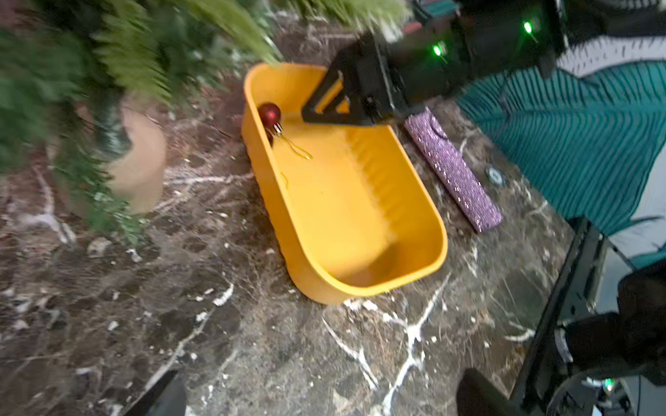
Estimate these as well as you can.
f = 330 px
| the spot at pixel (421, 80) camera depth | 25.7 cm |
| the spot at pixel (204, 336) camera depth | 25.1 cm |
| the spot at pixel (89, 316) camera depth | 22.4 cm |
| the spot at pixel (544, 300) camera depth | 46.1 cm |
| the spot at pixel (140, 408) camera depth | 7.7 cm |
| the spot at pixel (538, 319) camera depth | 43.6 cm |
